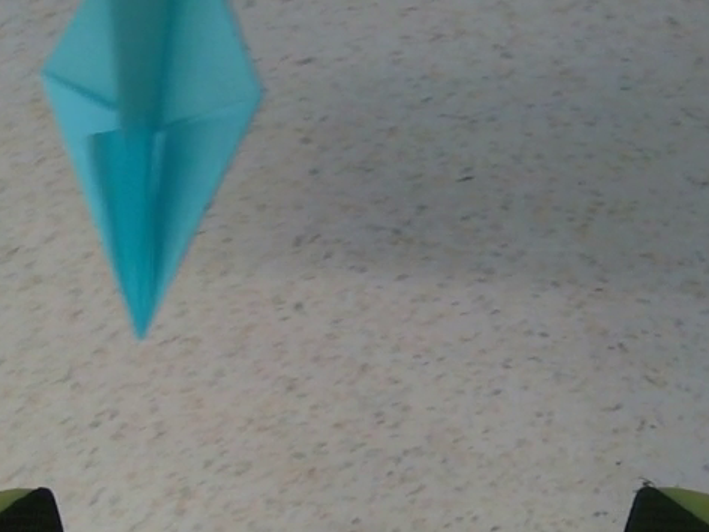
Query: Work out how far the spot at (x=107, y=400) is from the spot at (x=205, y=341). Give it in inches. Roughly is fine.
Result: 2 inches or so.
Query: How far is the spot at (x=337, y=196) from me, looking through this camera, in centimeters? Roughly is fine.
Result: About 29 centimeters.
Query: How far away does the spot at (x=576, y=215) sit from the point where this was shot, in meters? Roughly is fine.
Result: Looks like 0.28 meters.
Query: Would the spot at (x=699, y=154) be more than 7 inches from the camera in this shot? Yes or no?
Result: yes
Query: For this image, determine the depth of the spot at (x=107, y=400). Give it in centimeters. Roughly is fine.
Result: 27 centimeters, roughly.
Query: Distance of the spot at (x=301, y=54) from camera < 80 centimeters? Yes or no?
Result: yes
